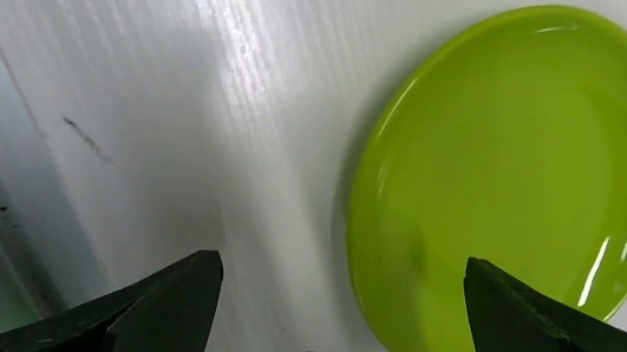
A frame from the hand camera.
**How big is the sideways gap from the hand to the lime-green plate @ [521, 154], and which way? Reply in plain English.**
Probably 71 millimetres to the right.

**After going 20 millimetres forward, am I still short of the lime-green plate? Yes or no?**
yes

